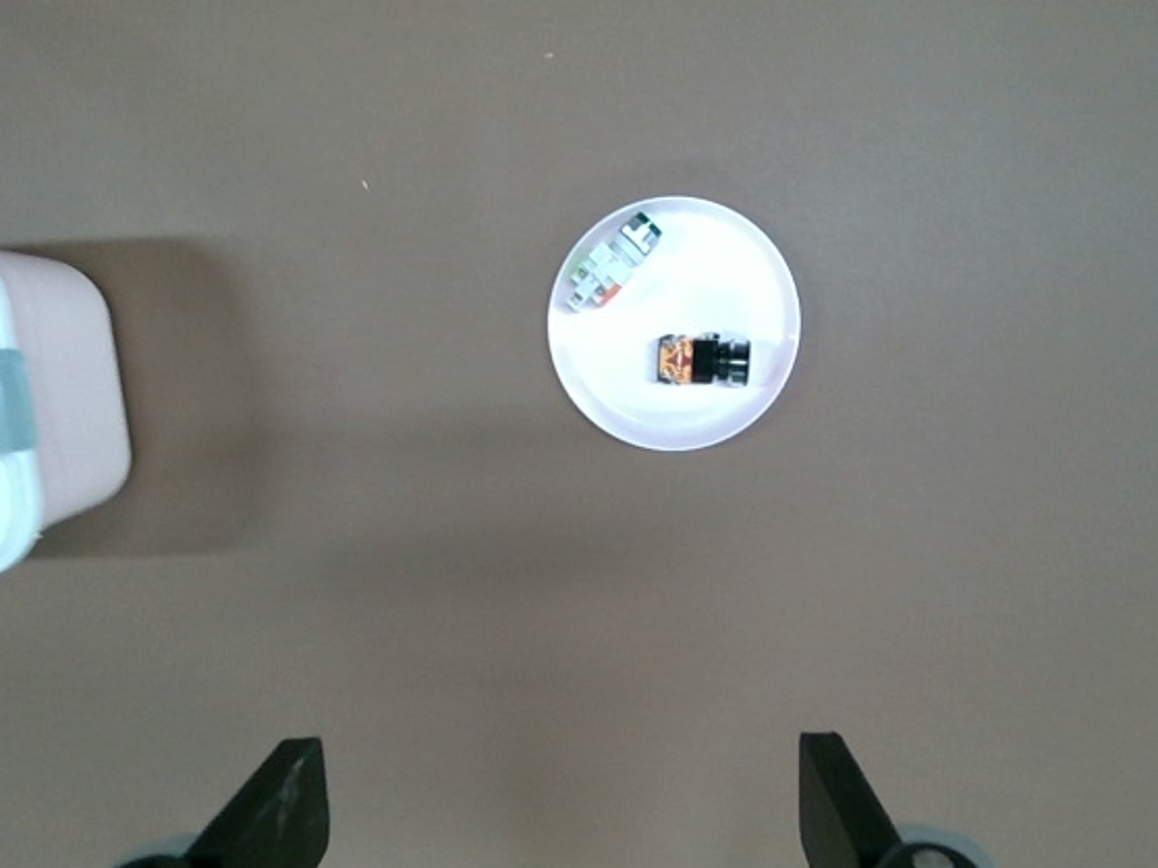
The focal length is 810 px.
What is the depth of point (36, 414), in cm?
53.0
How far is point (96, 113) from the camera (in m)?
0.615
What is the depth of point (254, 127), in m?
0.607
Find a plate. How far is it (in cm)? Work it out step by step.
Pixel: (714, 277)
Opposite edges: (548, 323), (800, 323)
Size in pixels = 800 - 548 = 252 px
Physical size ~ 18.5 cm
Distance from the camera = focal length * physical size / size in pixels = 810 * 18.5 / 252 = 59.5 cm
